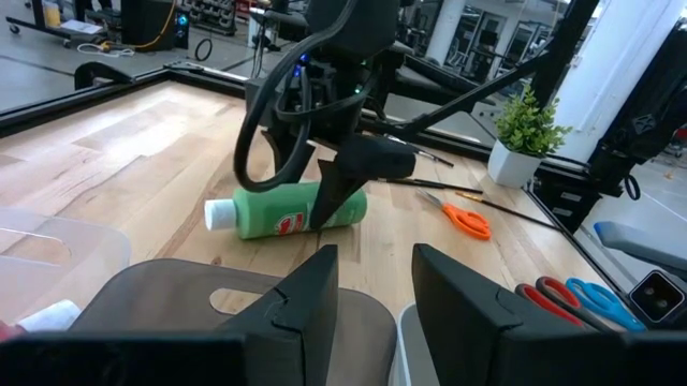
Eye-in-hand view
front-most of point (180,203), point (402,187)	point (180,203)
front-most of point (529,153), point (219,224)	point (219,224)
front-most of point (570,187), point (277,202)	point (277,202)
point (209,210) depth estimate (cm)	31
